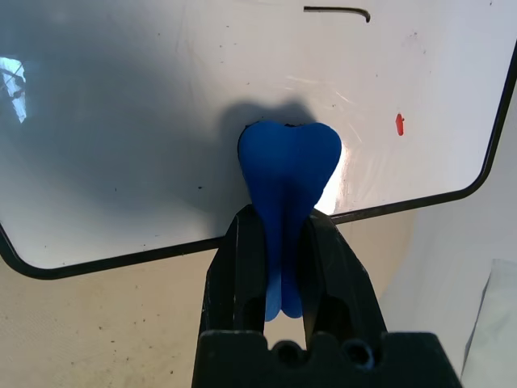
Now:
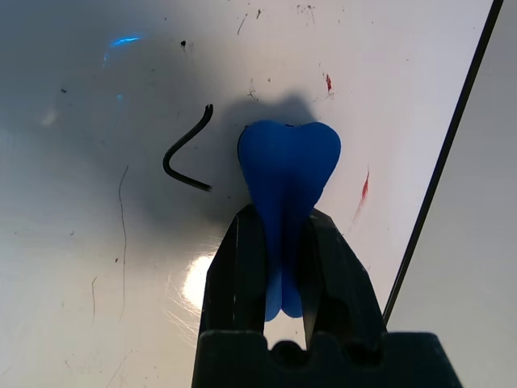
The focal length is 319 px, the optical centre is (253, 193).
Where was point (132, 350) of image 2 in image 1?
[184, 53]
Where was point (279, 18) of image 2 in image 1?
out of view
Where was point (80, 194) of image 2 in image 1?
out of view
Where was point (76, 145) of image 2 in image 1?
out of view
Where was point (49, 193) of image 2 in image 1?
out of view
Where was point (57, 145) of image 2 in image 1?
out of view
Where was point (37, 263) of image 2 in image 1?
out of view
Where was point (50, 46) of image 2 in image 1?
out of view
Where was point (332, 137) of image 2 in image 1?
on the gripper
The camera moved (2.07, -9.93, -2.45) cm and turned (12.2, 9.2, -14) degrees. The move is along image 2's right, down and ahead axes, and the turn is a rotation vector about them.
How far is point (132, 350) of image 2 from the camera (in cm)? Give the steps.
Same point in image 1: (184, 53)
Lens distortion: small
Corrected for the turn = (184, 53) rotated by (-12.2, -9.2, 14) degrees = (163, 106)
Parallax in y = 106 - 350 = -244 px
Pixels from centre = 106 - 193 = -87 px
Depth = (focal length * move down - pixels from centre * move ahead) / parallax = (319 * (-9.93) - (-87) * (-2.45)) / (-244) = (-3167.67 - 213.15) / (-244) = -3380.82 / (-244) = 13.9 cm
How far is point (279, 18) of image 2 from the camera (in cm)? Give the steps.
Same point in image 1: out of view, so can't triangulate
Depth ≈ 11.5 cm
